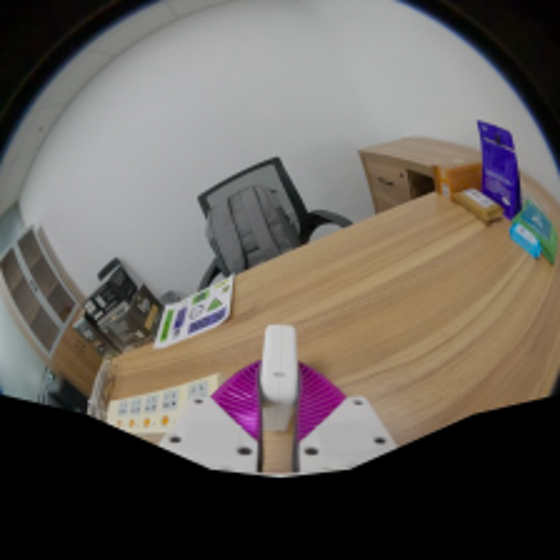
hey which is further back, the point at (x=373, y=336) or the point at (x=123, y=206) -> point at (x=123, y=206)
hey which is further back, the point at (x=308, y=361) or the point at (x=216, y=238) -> point at (x=216, y=238)
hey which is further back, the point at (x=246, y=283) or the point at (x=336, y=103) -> point at (x=336, y=103)
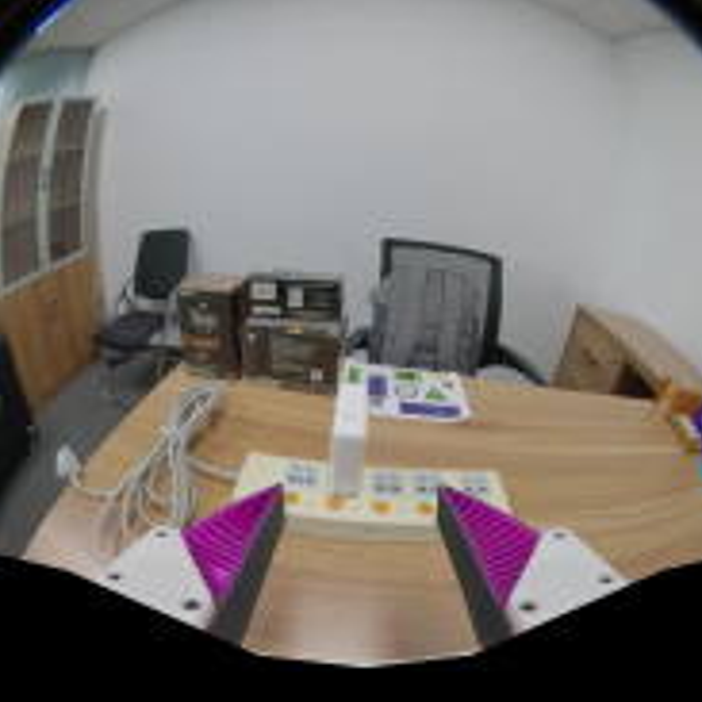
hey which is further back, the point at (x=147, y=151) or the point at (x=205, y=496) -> point at (x=147, y=151)
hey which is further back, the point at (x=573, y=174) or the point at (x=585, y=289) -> point at (x=585, y=289)
